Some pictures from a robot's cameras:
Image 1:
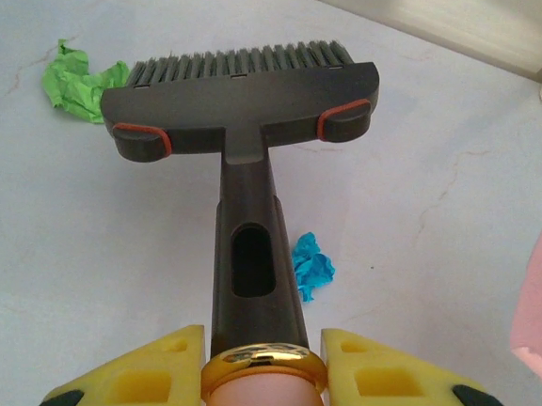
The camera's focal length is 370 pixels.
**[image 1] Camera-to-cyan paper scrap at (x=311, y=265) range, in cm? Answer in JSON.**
{"estimate_cm": 27.2}

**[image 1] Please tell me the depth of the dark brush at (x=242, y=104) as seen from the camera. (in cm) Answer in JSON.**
{"estimate_cm": 17.6}

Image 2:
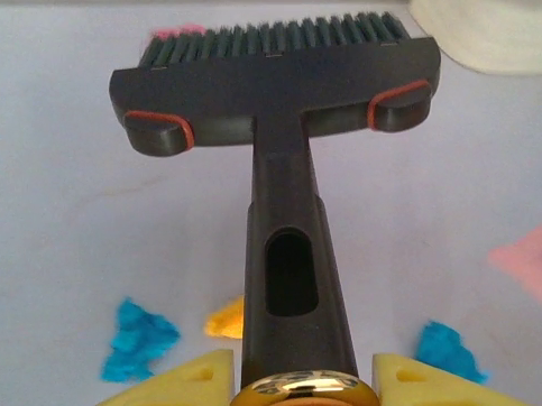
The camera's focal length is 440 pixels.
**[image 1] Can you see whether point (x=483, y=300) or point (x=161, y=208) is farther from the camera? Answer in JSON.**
{"estimate": "point (x=483, y=300)"}

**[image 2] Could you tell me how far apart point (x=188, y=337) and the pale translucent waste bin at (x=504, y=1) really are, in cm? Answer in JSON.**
{"estimate_cm": 49.6}

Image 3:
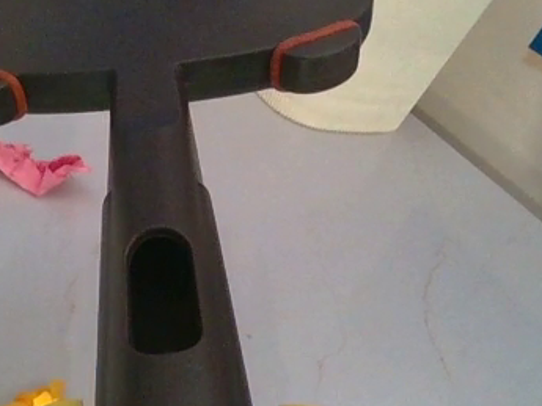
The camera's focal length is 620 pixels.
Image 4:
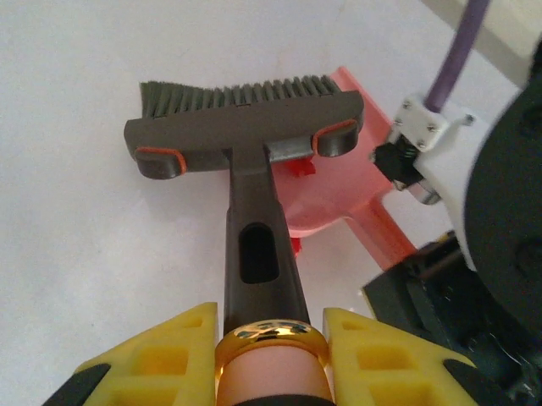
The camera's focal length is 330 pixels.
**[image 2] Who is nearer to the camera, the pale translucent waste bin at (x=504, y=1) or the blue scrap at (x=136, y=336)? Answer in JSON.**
{"estimate": "blue scrap"}

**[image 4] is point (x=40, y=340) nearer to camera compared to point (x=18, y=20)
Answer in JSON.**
{"estimate": true}

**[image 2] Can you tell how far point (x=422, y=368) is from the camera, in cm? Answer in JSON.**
{"estimate_cm": 7.9}

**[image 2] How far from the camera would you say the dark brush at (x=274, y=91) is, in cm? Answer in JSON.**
{"estimate_cm": 17.8}

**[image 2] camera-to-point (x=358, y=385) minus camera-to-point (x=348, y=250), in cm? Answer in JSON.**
{"estimate_cm": -26.9}

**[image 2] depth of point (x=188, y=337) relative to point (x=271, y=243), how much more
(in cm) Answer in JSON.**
{"estimate_cm": 17.2}

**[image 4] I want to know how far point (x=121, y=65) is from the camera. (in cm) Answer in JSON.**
{"estimate_cm": 24.8}

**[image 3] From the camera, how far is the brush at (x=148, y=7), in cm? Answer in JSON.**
{"estimate_cm": 18.5}

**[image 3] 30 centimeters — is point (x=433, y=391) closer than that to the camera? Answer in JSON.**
{"estimate": false}

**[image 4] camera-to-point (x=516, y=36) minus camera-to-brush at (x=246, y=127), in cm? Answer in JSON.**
{"estimate_cm": 21.7}

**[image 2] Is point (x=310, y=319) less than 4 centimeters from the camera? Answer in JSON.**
{"estimate": false}

